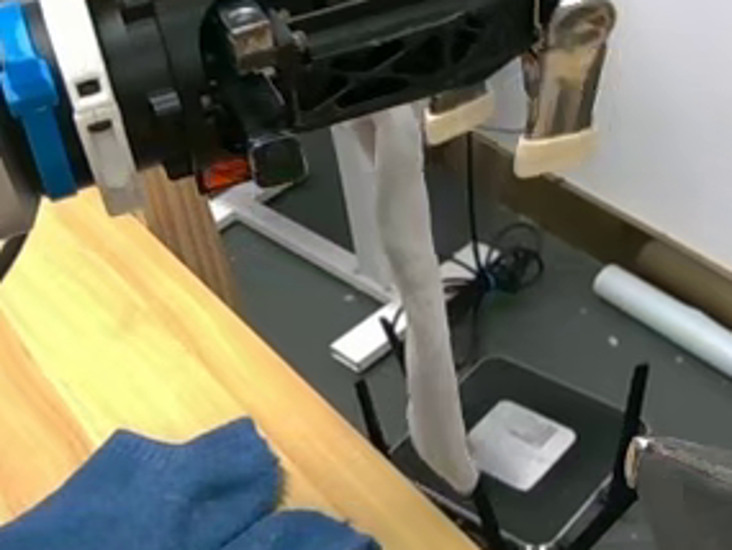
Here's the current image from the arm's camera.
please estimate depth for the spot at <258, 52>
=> Around 228 millimeters.
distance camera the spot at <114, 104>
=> Around 231 millimeters.
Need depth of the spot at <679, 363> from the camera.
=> Around 1277 millimeters.
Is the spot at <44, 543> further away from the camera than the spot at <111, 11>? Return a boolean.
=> True
